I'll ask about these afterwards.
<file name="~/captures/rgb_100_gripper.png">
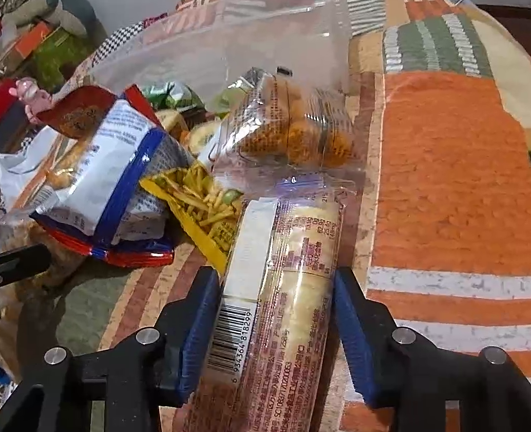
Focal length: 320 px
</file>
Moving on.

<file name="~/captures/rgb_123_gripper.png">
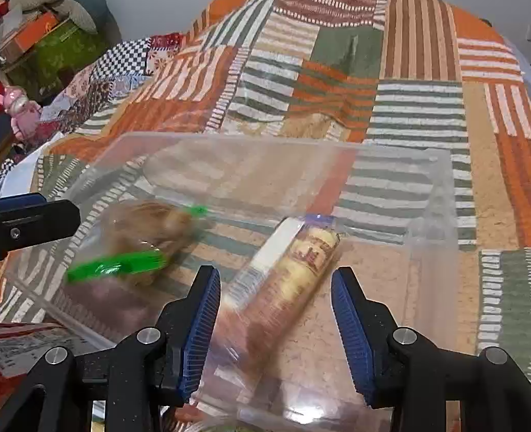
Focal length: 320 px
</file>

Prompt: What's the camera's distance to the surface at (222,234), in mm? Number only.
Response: 244

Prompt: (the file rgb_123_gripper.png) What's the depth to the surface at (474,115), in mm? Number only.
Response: 310

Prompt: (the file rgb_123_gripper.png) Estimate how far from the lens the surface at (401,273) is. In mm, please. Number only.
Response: 193

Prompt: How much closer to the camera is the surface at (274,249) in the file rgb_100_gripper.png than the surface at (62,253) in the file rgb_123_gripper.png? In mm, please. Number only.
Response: 147

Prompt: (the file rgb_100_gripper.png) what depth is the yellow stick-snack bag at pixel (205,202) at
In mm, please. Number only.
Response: 155

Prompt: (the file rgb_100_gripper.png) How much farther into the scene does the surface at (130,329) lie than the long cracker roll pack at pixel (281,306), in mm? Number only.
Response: 41

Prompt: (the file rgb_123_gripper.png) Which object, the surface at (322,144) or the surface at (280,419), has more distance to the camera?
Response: surface at (322,144)

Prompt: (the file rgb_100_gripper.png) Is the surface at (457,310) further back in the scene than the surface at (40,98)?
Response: no

